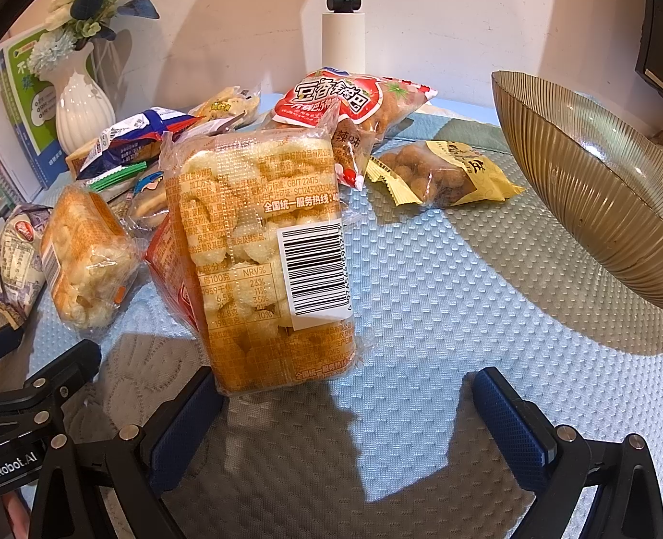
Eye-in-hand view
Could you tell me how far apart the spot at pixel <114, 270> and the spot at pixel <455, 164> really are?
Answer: 18.3 cm
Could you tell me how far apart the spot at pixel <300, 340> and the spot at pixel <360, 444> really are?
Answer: 4.4 cm
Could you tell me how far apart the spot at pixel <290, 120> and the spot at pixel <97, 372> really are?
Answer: 17.6 cm
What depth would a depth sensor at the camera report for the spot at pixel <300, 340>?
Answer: 8.4 cm
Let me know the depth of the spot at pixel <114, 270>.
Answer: 11.0 cm
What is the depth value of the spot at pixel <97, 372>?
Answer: 10.6 cm
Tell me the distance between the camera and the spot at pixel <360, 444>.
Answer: 8.9 cm
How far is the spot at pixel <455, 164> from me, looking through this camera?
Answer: 15.0 cm
